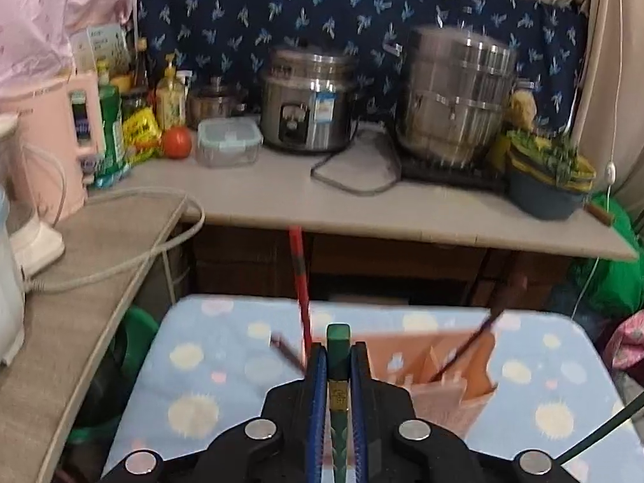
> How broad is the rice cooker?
227mm
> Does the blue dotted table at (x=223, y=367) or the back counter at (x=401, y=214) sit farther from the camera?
the back counter
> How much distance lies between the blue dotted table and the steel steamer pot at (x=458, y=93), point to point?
728mm
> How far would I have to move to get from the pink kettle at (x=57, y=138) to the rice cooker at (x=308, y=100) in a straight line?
567mm
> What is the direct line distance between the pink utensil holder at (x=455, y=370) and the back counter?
439mm
